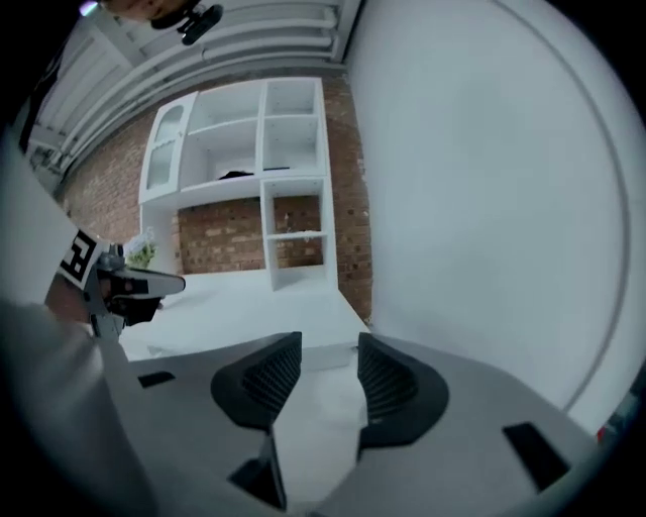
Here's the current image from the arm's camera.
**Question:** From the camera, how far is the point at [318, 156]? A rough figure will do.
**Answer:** Approximately 689 mm.

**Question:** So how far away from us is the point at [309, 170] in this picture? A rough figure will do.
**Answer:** Depth: 590 mm.

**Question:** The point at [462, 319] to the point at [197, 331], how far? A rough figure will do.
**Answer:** Roughly 767 mm in a straight line.

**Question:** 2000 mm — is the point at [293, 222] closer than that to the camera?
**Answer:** Yes.

